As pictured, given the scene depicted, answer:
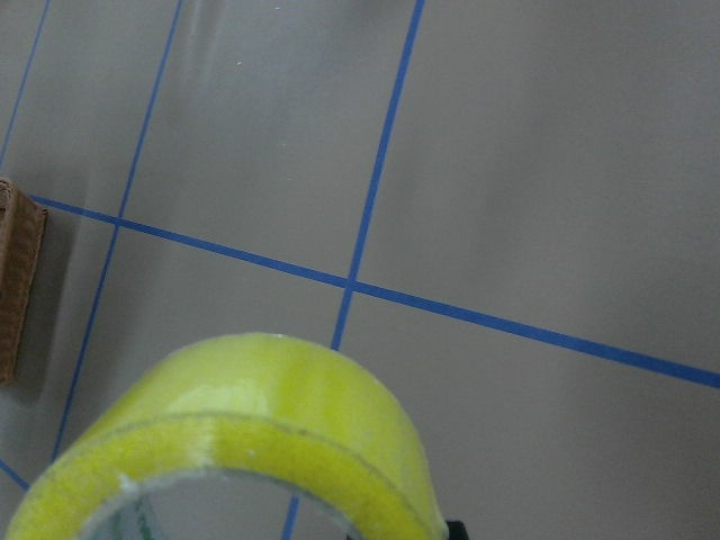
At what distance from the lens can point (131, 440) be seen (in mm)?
108

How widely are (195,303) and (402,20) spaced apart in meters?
0.392

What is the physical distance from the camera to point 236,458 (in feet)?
0.346

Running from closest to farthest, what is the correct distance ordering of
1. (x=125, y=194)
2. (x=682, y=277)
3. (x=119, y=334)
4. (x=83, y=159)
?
(x=682, y=277)
(x=119, y=334)
(x=125, y=194)
(x=83, y=159)

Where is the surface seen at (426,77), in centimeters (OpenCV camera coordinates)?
(6.5, -18.8, 50.9)

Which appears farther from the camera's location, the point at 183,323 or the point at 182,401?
the point at 183,323

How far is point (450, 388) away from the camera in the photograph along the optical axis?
1.454 feet

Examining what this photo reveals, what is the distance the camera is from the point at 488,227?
45.0 cm

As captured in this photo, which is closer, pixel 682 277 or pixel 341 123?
pixel 682 277

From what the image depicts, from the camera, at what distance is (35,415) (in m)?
0.751

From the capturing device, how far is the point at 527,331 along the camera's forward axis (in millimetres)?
419

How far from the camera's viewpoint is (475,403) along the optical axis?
0.430 m

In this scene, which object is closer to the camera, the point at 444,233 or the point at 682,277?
the point at 682,277

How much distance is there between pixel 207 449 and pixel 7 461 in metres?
0.865

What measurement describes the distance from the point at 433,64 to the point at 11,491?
817mm

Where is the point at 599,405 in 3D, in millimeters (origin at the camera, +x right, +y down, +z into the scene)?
(177, 102, 383)

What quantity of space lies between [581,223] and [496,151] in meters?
0.099

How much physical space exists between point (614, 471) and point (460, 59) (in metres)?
0.376

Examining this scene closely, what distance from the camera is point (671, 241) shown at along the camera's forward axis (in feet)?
1.239

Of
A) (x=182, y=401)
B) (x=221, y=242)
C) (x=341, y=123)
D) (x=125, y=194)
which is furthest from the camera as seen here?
(x=125, y=194)

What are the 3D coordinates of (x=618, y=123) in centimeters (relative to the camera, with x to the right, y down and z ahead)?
(20.4, -11.5, 41.1)

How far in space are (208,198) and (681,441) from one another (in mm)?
537

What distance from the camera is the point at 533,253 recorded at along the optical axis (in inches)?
16.80
